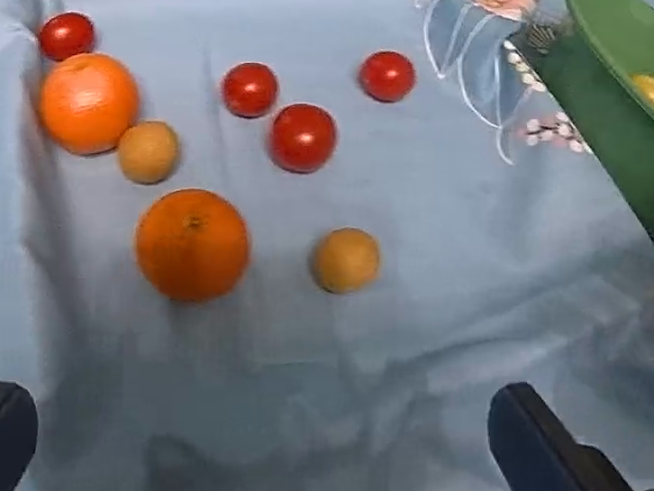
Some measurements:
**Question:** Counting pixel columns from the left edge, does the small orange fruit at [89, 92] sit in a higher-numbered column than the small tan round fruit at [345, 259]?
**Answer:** no

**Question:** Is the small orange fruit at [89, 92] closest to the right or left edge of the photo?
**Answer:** left

